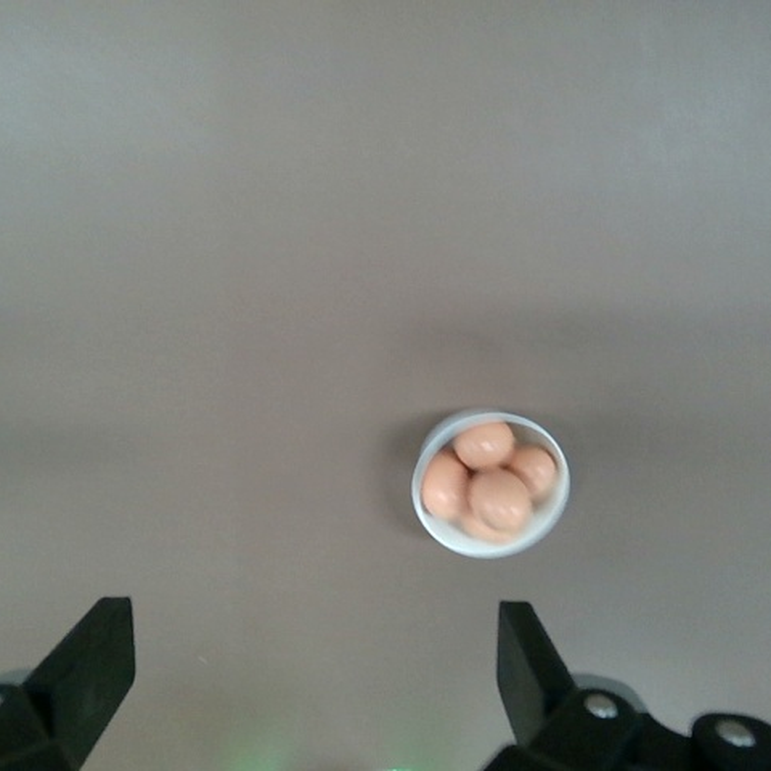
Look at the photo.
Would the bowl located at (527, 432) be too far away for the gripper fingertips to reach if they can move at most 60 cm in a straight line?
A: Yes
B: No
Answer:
B
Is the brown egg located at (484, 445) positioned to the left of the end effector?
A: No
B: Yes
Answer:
A
